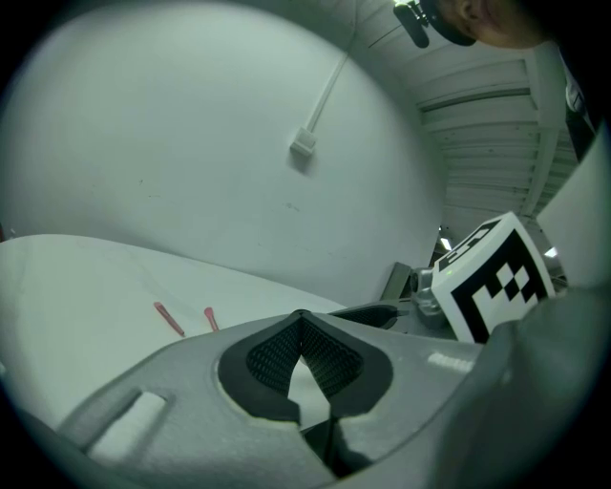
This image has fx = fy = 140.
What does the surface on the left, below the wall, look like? A smooth white tabletop
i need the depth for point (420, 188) Roughly 1.052 metres.
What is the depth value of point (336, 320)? Roughly 0.093 metres.
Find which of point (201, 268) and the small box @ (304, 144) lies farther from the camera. The small box @ (304, 144).
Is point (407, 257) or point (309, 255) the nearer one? Point (309, 255).
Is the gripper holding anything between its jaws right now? No, it looks empty
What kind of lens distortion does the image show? Strong fisheye curvature with dark corners
